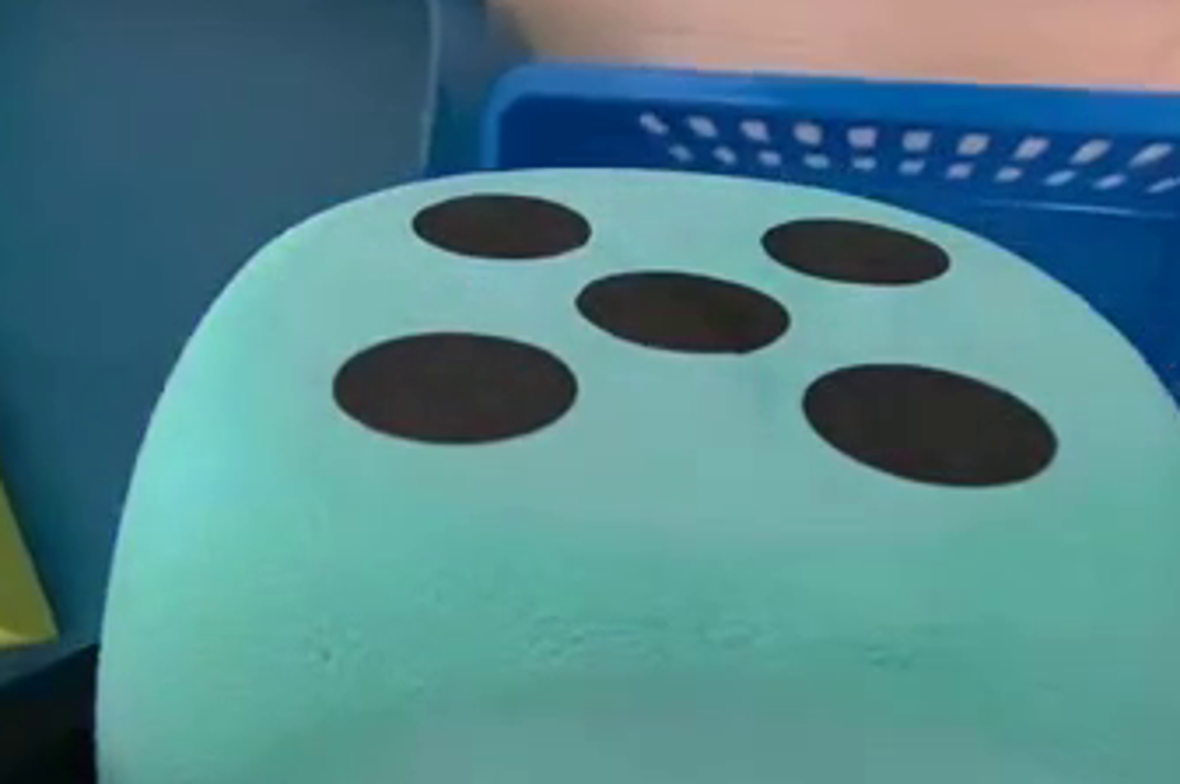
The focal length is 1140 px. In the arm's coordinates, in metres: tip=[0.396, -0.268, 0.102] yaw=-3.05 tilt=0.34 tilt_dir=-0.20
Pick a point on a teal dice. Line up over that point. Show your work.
Teal dice: pixel (688, 708)
Going straight down, the gripper lands at: (640, 659)
Offset right in the picture ~ 0.011 m
Offset up in the picture ~ 0.014 m, ignoring height (the point only appears below the landing spot because of the viewpoint)
Picture right, in the arm's axes = (cos(yaw), sin(yaw)) = (cos(-3.05), sin(-3.05)) = (-0.996, -0.091)
Picture up, in the arm's axes = (-sin(yaw), cos(yaw)) = (0.091, -0.996)
Move = offset right * picture right + offset up * picture up = 0.011 * (-0.996, -0.091) + 0.014 * (0.091, -0.996) = (-0.010, -0.015) m
Target = tip + move = (0.396, -0.268) + (-0.010, -0.015) = (0.386, -0.283) m
Distance to move = sqrt((-0.010)**2 + (-0.015)**2) = 0.018 m
Lined up before moving (within 0.02 m)? 0.018 < 0.02, so yes
